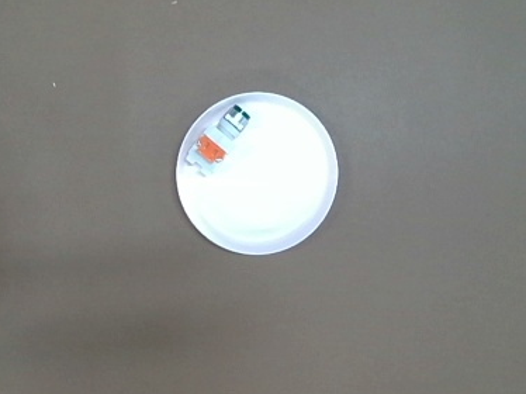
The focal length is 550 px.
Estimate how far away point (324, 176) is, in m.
0.630
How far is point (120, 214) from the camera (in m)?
0.651
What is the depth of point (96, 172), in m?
0.646
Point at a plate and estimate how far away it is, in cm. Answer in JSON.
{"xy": [266, 197], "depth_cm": 63.9}
